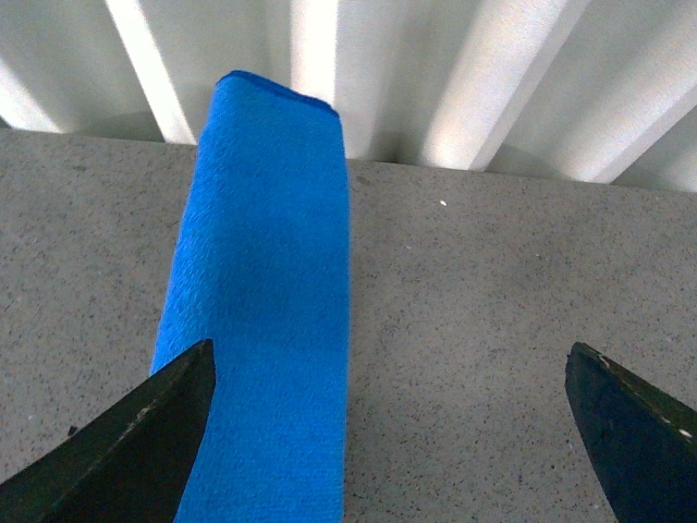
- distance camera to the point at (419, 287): 16.2 in.
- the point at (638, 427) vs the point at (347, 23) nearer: The point at (638, 427).
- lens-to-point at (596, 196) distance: 19.4 in.
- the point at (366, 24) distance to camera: 12.8 in.
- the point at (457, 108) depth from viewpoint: 16.3 in.
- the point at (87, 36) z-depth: 15.3 in.
